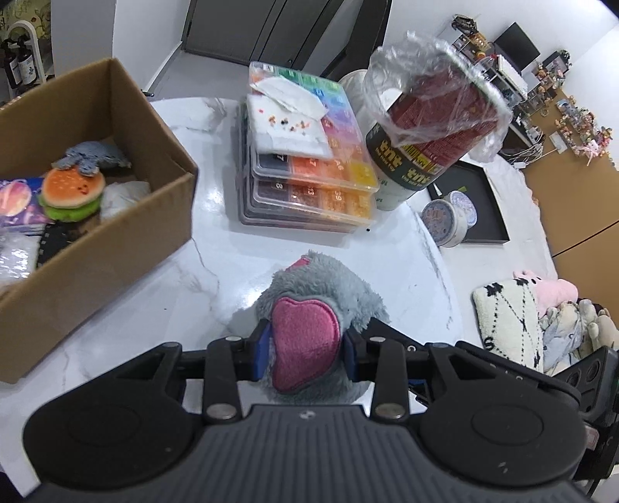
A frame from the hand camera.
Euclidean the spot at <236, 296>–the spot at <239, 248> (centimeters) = 5
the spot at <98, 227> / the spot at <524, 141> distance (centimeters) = 214
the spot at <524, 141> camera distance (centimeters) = 138
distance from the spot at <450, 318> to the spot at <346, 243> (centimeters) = 18
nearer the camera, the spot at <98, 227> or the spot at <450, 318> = spot at <98, 227>
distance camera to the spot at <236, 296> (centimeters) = 24
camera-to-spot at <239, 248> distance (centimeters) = 26
